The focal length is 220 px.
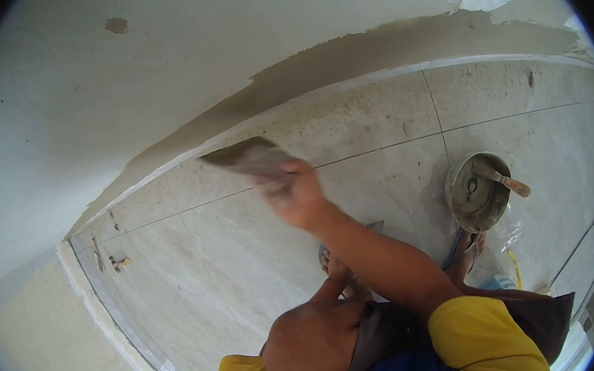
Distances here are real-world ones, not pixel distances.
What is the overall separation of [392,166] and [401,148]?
1.83 inches

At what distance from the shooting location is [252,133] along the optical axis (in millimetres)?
536

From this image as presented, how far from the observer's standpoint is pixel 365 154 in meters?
0.481

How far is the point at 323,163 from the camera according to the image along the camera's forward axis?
0.512 m

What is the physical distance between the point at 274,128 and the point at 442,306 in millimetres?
489

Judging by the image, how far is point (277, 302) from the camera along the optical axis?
0.646 m

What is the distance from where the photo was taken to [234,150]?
0.357 meters

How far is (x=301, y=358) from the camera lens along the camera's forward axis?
0.171 metres

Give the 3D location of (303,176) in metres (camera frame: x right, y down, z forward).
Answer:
(0.010, -0.014, 0.341)

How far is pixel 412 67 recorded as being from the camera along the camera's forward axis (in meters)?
0.361

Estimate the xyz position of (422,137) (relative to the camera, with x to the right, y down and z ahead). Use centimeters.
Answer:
(28.4, -11.1, 43.6)

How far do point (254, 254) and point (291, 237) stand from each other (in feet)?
0.455

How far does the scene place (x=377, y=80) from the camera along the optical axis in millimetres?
429

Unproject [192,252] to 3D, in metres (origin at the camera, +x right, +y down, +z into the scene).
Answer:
(-0.374, 0.236, 0.702)

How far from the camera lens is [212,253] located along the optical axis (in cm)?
67.7

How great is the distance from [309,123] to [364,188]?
198 millimetres

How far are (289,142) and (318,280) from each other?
1.264ft

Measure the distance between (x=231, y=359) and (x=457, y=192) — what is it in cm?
59.3
